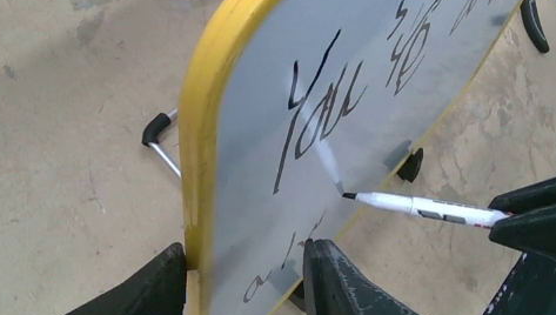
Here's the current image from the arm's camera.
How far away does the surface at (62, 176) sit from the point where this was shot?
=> 32.5 cm
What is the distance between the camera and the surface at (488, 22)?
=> 31.7 cm
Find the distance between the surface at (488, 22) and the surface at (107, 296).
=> 29.5 cm
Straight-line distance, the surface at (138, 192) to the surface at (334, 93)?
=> 22.9 cm
